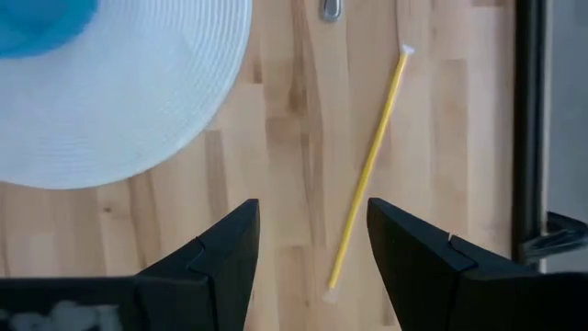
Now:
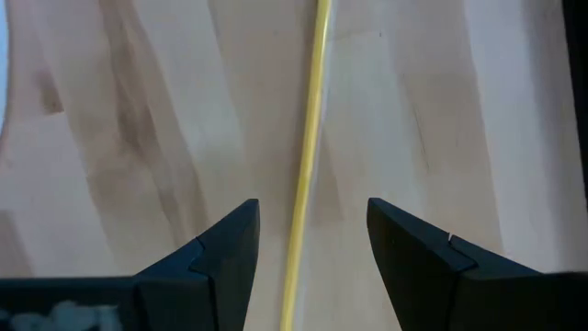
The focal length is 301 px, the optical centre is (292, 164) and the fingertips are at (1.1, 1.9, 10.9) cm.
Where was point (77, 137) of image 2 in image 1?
[266, 98]
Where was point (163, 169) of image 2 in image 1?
[307, 122]
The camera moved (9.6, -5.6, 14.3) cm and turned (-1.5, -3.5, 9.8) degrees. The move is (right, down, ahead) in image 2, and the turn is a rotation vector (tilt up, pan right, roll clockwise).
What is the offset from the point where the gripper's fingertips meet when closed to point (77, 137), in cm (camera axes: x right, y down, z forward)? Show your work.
Same point in image 1: (266, 98)
Lens distortion: small
Corrected for the turn = (266, 98) rotated by (1.5, 3.5, -9.8) degrees = (273, 94)
Parallax in x = 273 - 77 = 196 px
Pixels from centre = 273 - 292 = -19 px
Depth = (focal length * move right - pixels from centre * move ahead) / parallax = (301 * 9.6 - (-19) * 14.3) / 196 = (2889.6 - (-271.7)) / 196 = 3161.3 / 196 = 16.1 cm
Right of the camera = (x - centre x) * depth / focal length = (77 - 292) * 16.1 / 301 = -11.5 cm
Down from the camera = (y - centre y) * depth / focal length = (137 - 164) * 16.1 / 301 = -1.4 cm
Offset = (right, down, depth) - fingertips = (-11.5, -1.4, 16.1) - (1.1, 1.9, 10.9) = (-12.6, -3.3, 5.2) cm
If I closed now, would that point be between the fingertips? no
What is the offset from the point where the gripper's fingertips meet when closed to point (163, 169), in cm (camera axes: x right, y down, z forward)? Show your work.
Same point in image 1: (307, 122)
Lens distortion: small
Corrected for the turn = (307, 122) rotated by (1.5, 3.5, -9.8) degrees = (317, 110)
Parallax in x = 317 - 163 = 154 px
Pixels from centre = 317 - 292 = 25 px
Depth = (focal length * move right - pixels from centre * move ahead) / parallax = (301 * 9.6 - 25 * 14.3) / 154 = (2889.6 - 357.5) / 154 = 2532.1 / 154 = 16.4 cm
Right of the camera = (x - centre x) * depth / focal length = (163 - 292) * 16.4 / 301 = -7.0 cm
Down from the camera = (y - centre y) * depth / focal length = (169 - 164) * 16.4 / 301 = 0.3 cm
Offset = (right, down, depth) - fingertips = (-7.0, 0.3, 16.4) - (1.1, 1.9, 10.9) = (-8.1, -1.6, 5.5) cm
If I closed now, would that point be between the fingertips? no
